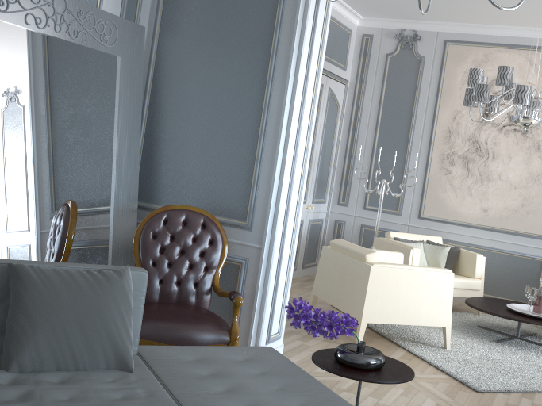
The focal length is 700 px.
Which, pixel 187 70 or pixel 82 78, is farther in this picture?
pixel 187 70

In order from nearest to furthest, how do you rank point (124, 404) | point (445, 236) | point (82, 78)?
point (124, 404)
point (82, 78)
point (445, 236)

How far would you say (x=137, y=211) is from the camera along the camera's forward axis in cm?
419

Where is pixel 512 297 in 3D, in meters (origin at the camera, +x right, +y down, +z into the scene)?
(2.33, 0.92, 6.76)

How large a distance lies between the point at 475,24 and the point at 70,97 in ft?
15.2

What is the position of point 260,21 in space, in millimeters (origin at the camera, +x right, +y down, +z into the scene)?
(-57, -1005, 3850)

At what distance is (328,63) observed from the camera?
686cm

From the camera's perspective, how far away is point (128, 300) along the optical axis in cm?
250

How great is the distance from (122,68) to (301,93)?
0.99 m

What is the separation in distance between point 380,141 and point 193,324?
14.3 ft

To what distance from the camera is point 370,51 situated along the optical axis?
735 centimetres

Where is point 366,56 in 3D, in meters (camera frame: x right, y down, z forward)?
(1.01, -1.55, 7.37)

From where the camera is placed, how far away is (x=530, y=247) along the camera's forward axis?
668 centimetres

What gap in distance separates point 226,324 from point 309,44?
61.4 inches

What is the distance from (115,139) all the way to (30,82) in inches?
26.7

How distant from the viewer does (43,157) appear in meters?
3.39

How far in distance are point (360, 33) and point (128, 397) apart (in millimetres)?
5878

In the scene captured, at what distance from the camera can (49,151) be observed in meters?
3.43

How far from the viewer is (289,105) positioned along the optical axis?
149 inches

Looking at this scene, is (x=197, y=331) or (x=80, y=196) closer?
(x=197, y=331)

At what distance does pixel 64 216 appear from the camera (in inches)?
140

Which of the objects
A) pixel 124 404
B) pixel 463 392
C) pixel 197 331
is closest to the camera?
pixel 124 404

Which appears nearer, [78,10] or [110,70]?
[78,10]
